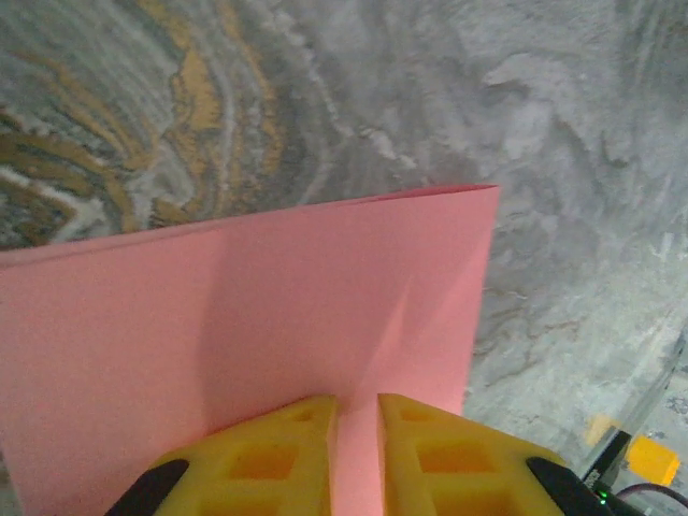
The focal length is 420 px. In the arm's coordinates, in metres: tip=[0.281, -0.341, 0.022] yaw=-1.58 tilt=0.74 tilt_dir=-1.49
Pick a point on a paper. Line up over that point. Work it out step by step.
Paper: at (269, 312)
Going straight down, the gripper lands at: (340, 405)
Offset right in the picture ≈ -0.016 m
Offset up in the picture ≈ 0.031 m
Picture right, in the arm's axes = (cos(yaw), sin(yaw)) = (cos(-1.58), sin(-1.58)) = (-0.009, -1.000)
Picture up, in the arm's axes = (-sin(yaw), cos(yaw)) = (1.000, -0.009)
Move = offset right * picture right + offset up * picture up = -0.016 * (-0.009, -1.000) + 0.031 * (1.000, -0.009) = (0.031, 0.016) m
Goal = tip + move = (0.281, -0.341) + (0.031, 0.016) = (0.312, -0.325) m
Length of the move = sqrt(0.031^2 + 0.016^2) = 0.035 m
Lined up before the move (within 0.02 m)? 0.035 >= 0.02, so no
